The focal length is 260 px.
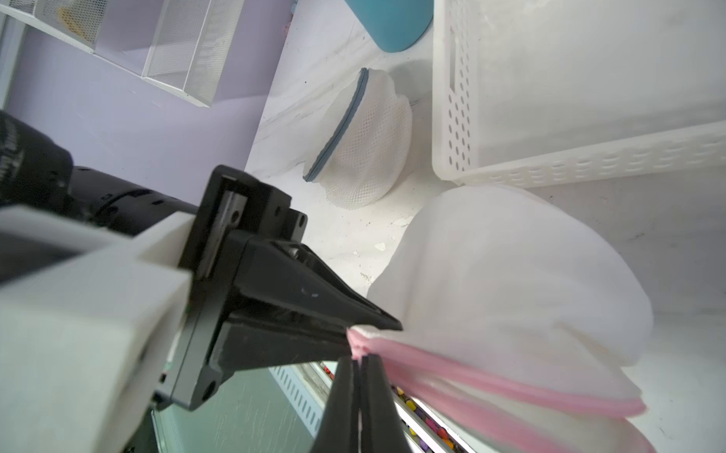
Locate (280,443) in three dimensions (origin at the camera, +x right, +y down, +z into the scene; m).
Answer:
(-0.132, 0.324, 0.420)

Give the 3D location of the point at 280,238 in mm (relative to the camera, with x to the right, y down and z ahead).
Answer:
(-50, 6, 157)

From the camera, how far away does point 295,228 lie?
15.9 cm

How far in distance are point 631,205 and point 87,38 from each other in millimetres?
684

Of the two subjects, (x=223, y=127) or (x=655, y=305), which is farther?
(x=223, y=127)

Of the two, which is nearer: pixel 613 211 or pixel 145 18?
pixel 613 211

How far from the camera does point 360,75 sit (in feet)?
1.008

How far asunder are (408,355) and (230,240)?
87 millimetres

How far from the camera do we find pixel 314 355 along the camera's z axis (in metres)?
0.117

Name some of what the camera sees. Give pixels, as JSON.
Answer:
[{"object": "bag", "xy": [512, 276]}]

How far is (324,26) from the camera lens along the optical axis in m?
0.538

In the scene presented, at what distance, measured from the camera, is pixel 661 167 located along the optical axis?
19.4 cm

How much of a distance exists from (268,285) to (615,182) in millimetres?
282

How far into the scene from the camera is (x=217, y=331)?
0.365 feet

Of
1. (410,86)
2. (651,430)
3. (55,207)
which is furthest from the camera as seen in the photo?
(410,86)

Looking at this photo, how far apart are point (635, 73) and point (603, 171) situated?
0.092m

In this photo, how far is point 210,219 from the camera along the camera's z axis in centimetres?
11.2

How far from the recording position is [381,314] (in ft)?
0.424
